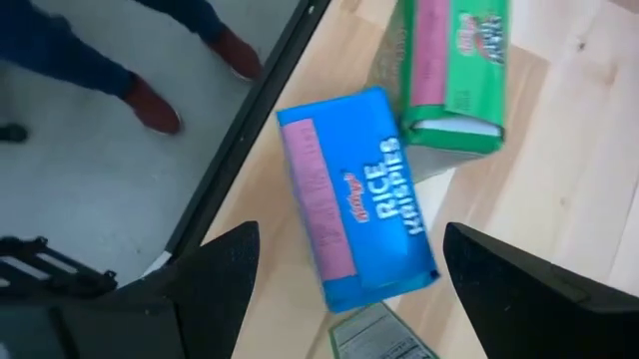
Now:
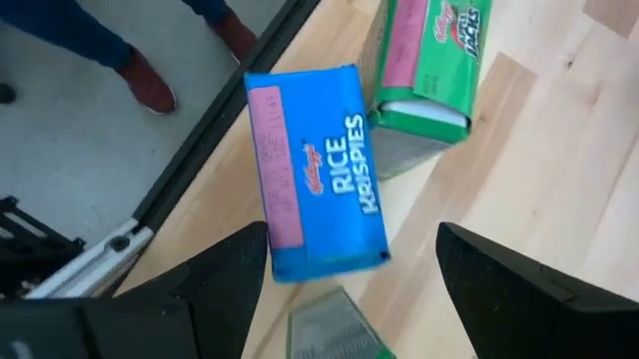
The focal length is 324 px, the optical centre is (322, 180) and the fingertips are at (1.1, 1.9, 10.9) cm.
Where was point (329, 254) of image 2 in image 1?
[382, 280]
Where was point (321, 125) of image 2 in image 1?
[358, 152]
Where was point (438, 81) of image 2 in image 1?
[469, 95]
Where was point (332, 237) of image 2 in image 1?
[382, 262]
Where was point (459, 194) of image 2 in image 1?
[486, 190]
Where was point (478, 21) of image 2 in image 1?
[502, 29]
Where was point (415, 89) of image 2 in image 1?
[447, 106]
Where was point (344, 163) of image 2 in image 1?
[386, 187]
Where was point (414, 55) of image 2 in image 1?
[441, 71]
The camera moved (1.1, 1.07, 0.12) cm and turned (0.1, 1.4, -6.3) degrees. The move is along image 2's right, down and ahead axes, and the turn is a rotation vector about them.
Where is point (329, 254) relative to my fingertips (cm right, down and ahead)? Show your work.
Match in image 1: (382, 280)
Lens distortion: small
Corrected for the turn = (382, 280) rotated by (-0.1, -1.4, 6.3) degrees = (363, 286)
Parallax in x = 363 - 329 = 34 px
Pixels from centre = 363 - 322 = 41 px
Depth = (focal length × move right - pixels from centre × move ahead) / parallax = (324 × 1.1 - 41 × 0.12) / 34 = (356.4 - 4.92) / 34 = 351.48 / 34 = 10.3 cm
Right of the camera = (x - centre x) × depth / focal length = (329 - 322) × 10.3 / 324 = 0.2 cm
Down from the camera = (y - centre y) × depth / focal length = (254 - 180) × 10.3 / 324 = 2.4 cm
Offset = (right, down, depth) - fingertips = (0.2, 2.4, 10.3) - (1.1, 1.9, 10.9) = (-0.9, 0.5, -0.6) cm
Between the fingers? yes
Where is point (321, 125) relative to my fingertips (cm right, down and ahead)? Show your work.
Match in image 1: (358, 152)
Lens distortion: small
Corrected for the turn = (358, 152) rotated by (-0.1, -1.4, 6.3) degrees = (353, 156)
Parallax in x = 353 - 321 = 32 px
Pixels from centre = 353 - 322 = 31 px
Depth = (focal length × move right - pixels from centre × move ahead) / parallax = (324 × 1.1 - 31 × 0.12) / 32 = (356.4 - 3.72) / 32 = 352.68 / 32 = 11.0 cm
Right of the camera = (x - centre x) × depth / focal length = (321 - 322) × 11.0 / 324 = 0.0 cm
Down from the camera = (y - centre y) × depth / focal length = (125 - 180) × 11.0 / 324 = -1.9 cm
Offset = (right, down, depth) - fingertips = (0.0, -1.9, 11.0) - (1.1, 1.9, 10.9) = (-1.1, -3.8, 0.1) cm
Between the fingers? no
